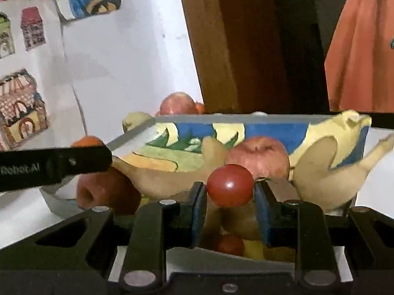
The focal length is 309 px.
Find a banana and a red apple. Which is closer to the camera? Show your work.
Banana: at (329, 178), depth ≈ 21.9 cm
Red apple: at (262, 157), depth ≈ 28.9 cm
Comparison: 21.9 < 28.9
Closer to the camera: banana
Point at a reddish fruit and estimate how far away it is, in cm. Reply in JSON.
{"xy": [107, 190], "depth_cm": 27.1}
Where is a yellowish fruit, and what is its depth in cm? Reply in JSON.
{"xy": [136, 120], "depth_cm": 51.6}
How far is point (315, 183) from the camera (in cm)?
23.1
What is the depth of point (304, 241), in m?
0.07
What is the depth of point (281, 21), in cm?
68.3
